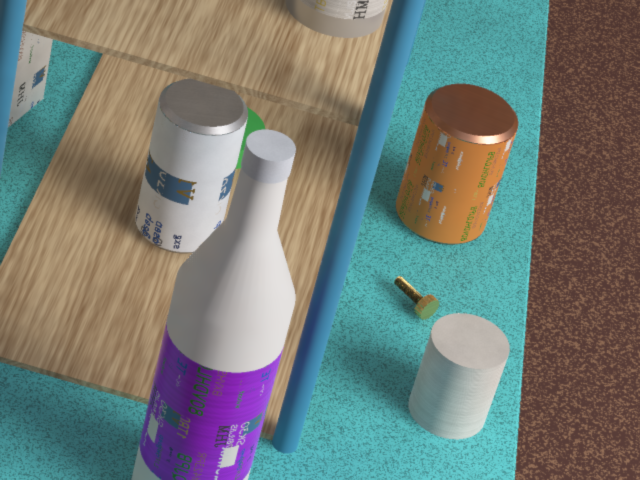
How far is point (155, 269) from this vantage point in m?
1.695

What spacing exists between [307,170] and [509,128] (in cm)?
17.8

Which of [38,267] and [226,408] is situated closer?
[226,408]

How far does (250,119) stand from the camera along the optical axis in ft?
6.000

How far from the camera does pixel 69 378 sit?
159.1 centimetres

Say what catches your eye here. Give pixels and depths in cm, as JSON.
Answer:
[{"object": "bolt", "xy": [423, 303], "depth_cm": 171.2}, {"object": "bottle", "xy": [224, 333], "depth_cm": 139.3}]

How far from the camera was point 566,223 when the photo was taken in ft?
9.772

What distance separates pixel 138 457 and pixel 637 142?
176.2 centimetres

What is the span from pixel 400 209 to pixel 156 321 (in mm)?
250

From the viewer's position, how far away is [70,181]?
1753 millimetres

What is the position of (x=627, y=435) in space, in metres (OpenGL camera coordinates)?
(0.364, -0.231, -2.689)

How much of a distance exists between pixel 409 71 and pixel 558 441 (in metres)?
0.811

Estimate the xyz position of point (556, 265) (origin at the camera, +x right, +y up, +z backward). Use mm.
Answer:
(302, -33, -2907)

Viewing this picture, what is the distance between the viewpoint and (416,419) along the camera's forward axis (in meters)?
1.634

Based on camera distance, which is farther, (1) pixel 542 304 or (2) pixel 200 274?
(1) pixel 542 304

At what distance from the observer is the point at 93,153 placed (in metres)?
1.785

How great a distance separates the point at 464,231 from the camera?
1787 mm

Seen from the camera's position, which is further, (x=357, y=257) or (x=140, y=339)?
(x=357, y=257)
